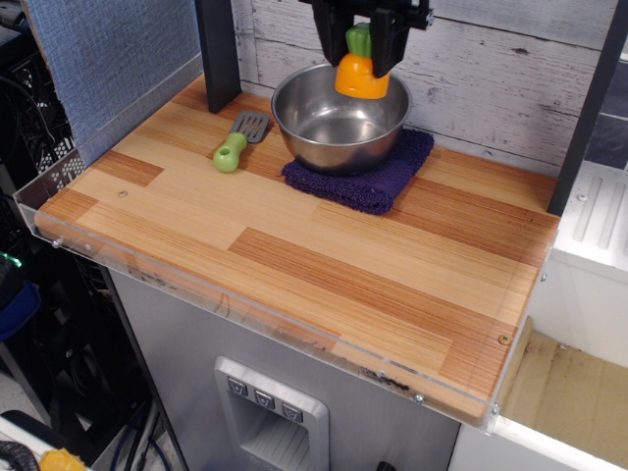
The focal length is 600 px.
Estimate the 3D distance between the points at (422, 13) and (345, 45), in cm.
7.9
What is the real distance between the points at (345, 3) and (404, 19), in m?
0.05
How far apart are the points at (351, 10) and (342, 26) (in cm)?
2.5
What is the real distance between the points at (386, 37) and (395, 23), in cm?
1.1
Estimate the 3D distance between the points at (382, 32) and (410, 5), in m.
0.03
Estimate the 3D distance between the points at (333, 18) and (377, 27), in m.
0.04
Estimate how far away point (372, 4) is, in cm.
39.3
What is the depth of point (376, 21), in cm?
38.6
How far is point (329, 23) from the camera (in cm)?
41.5
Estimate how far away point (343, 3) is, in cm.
40.5
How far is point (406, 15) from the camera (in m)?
0.38
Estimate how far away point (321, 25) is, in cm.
41.7
